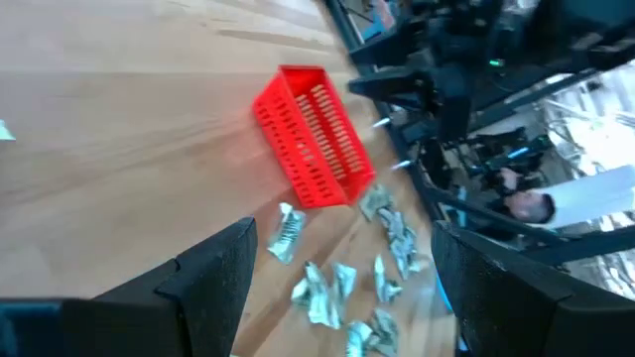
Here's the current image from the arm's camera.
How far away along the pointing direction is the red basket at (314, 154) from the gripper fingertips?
21.0 centimetres

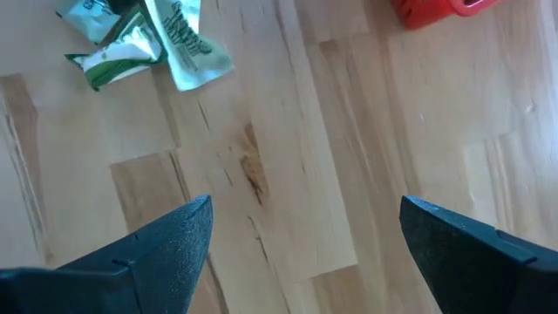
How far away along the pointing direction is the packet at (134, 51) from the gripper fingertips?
7.4 centimetres

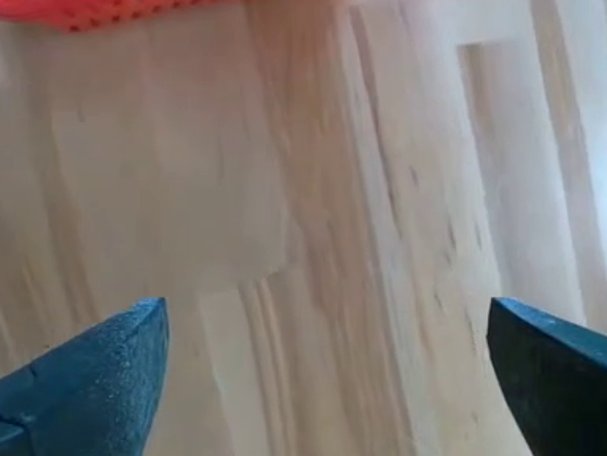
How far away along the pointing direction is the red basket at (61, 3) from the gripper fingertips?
5.0 centimetres

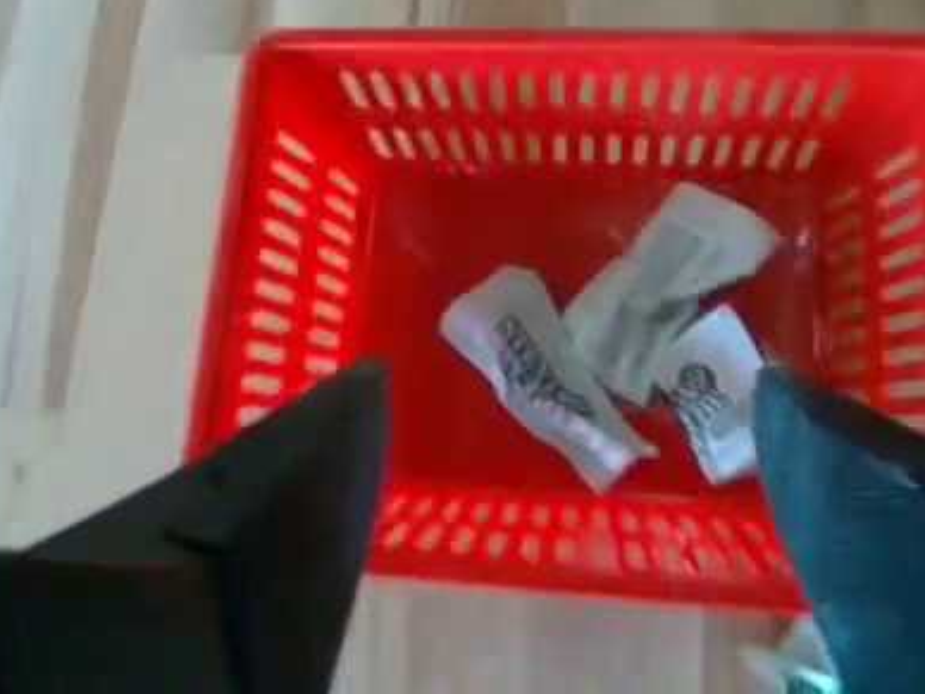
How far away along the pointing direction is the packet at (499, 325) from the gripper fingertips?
8.6 centimetres

